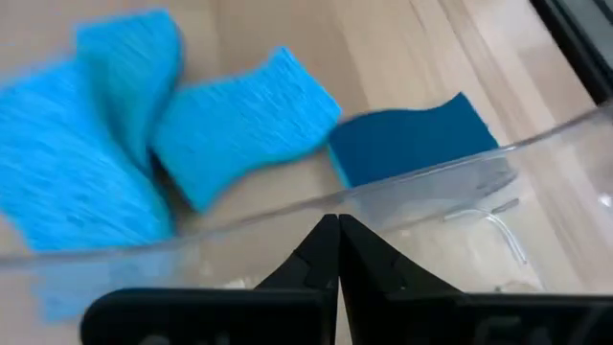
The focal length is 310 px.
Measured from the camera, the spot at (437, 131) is 7.6 inches away.
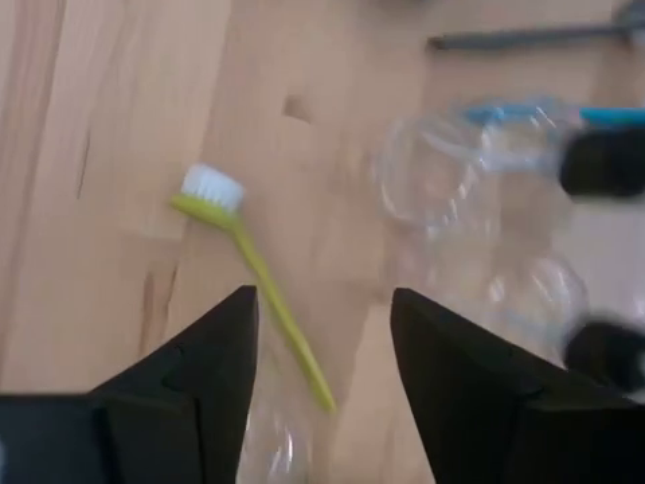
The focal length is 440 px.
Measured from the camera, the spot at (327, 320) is 12.7 inches away.
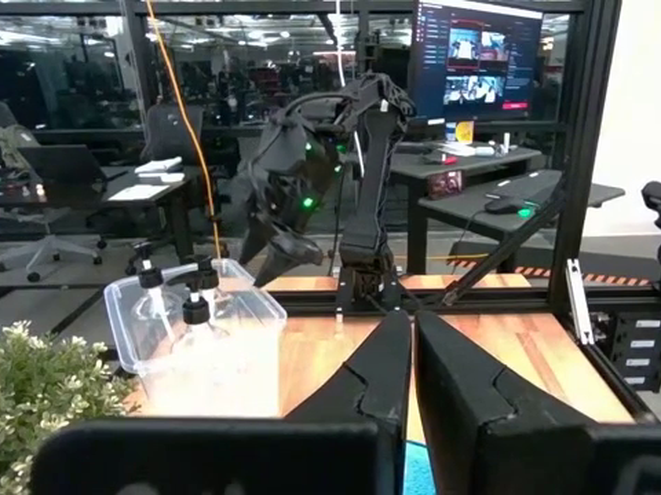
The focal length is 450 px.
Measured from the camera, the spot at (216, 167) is 144.0 inches away.
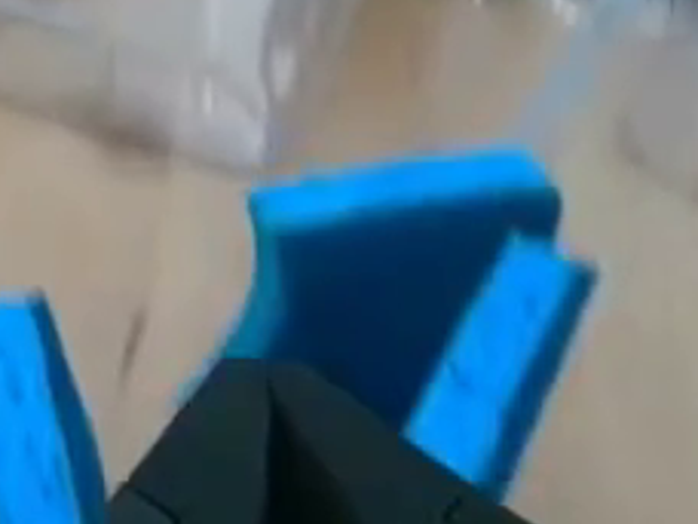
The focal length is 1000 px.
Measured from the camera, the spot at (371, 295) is 8.1 inches away.
